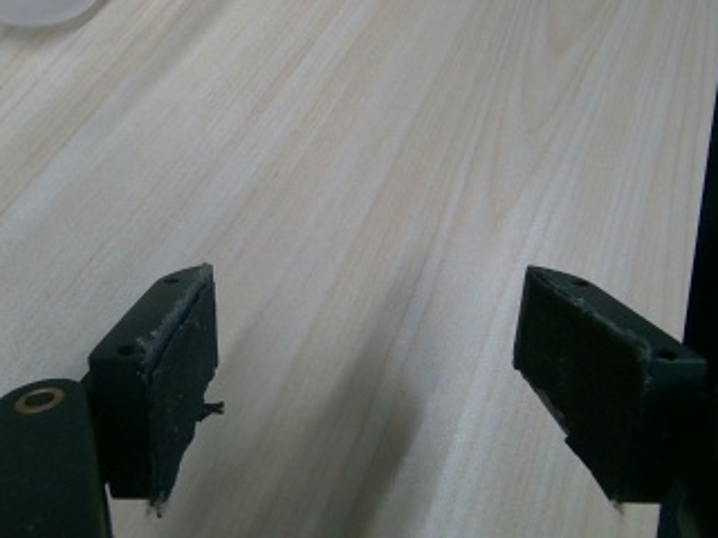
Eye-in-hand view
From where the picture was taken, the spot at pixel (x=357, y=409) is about 5.0 in away.
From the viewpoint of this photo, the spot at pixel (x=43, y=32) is 5.5 in away.
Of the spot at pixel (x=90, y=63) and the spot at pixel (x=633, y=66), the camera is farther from the spot at pixel (x=633, y=66).
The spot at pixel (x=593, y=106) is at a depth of 7.5 in.
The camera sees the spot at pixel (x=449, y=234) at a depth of 6.0 in.
